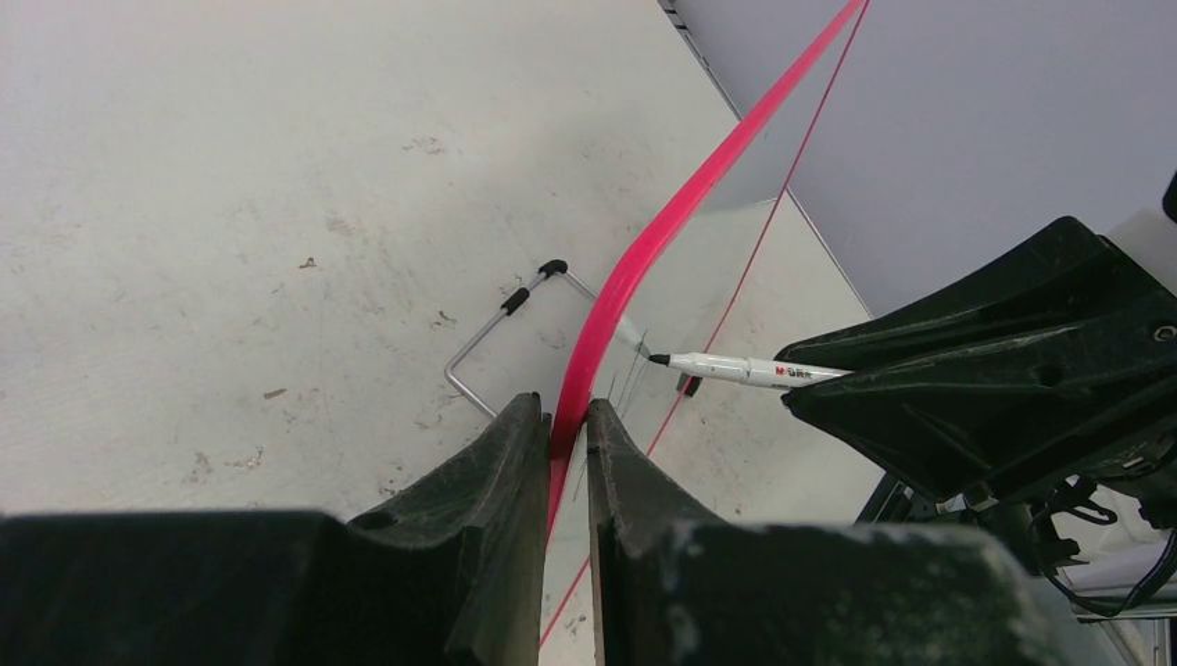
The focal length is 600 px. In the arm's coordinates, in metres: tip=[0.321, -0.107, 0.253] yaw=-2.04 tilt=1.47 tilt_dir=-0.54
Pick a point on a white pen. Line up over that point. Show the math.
White pen: at (746, 371)
Where the gripper would land: (323, 569)
Gap right in the picture: about 0.082 m
Gap up in the picture: about 0.040 m
Picture right, in the arm's axes = (cos(yaw), sin(yaw)) = (cos(-2.04), sin(-2.04)) = (-0.452, -0.892)
Picture up, in the arm's axes = (-sin(yaw), cos(yaw)) = (0.892, -0.452)
Move = gap right * picture right + gap up * picture up = 0.082 * (-0.452, -0.892) + 0.040 * (0.892, -0.452) = (-0.001, -0.091) m
Goal = tip + move = (0.321, -0.107) + (-0.001, -0.091) = (0.320, -0.198) m
Distance to move = sqrt((-0.001)^2 + (-0.091)^2) = 0.091 m
Lined up before the move (within 0.02 m)? 0.091 >= 0.02, so no
